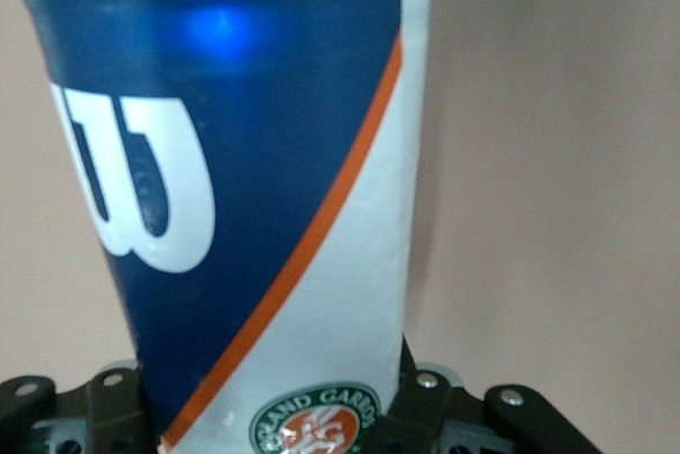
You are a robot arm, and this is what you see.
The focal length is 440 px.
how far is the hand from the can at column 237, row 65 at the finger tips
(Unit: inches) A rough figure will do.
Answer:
5 inches
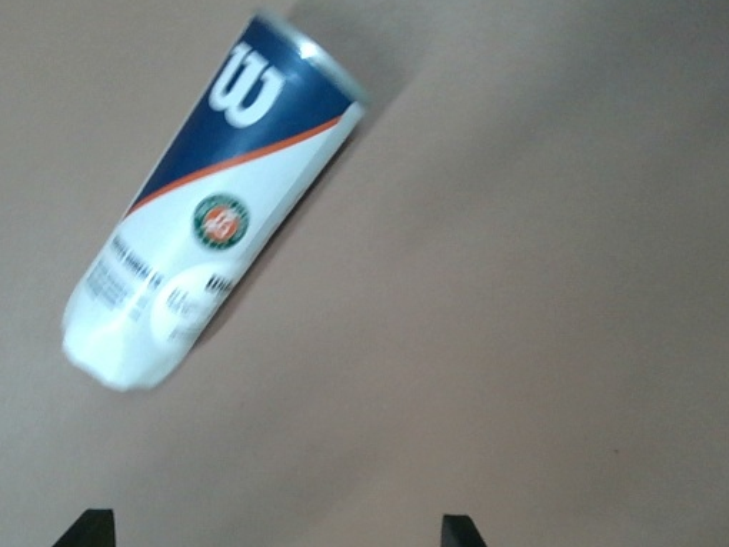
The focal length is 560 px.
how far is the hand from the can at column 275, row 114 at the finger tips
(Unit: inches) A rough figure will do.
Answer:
8 inches
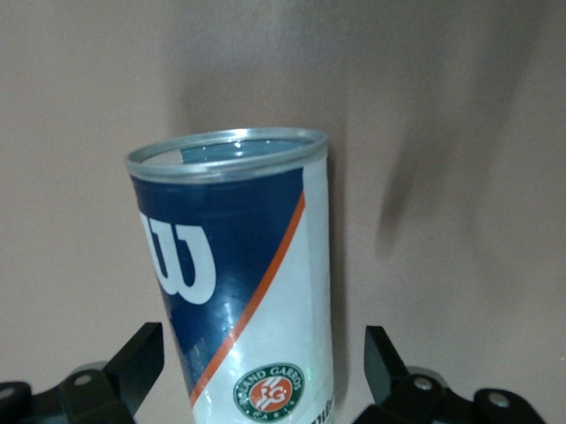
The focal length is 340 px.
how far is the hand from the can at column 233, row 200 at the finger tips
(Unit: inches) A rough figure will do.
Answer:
4 inches
